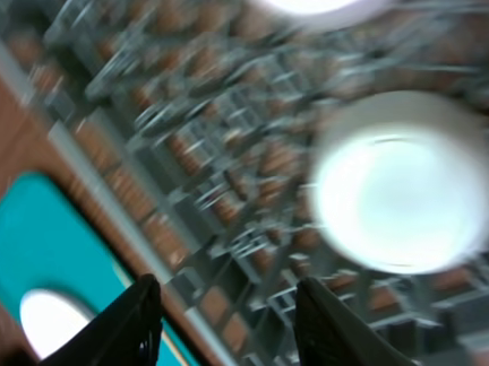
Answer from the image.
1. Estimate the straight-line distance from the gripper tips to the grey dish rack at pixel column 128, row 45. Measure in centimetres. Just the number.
31.1
